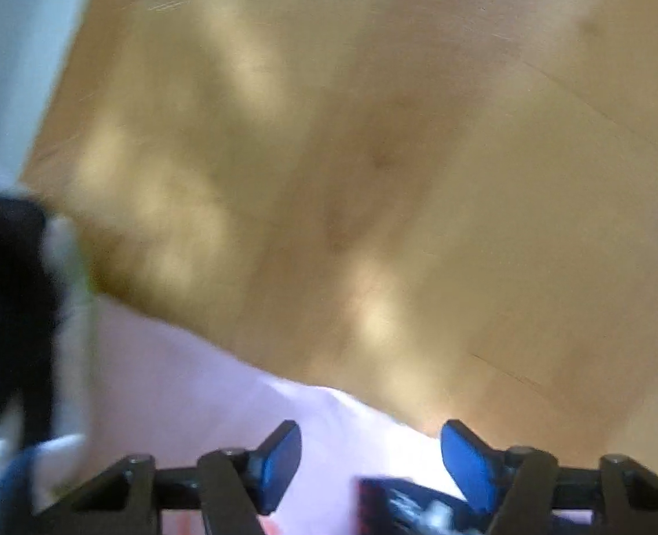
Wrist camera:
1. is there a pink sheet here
Yes.
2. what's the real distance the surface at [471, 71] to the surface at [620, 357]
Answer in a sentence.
distance from the surface at [471, 71] to the surface at [620, 357] is roughly 0.268 m
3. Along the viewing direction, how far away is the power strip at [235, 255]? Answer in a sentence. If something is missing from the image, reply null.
null
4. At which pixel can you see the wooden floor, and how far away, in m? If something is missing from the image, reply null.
[425, 163], 0.286 m
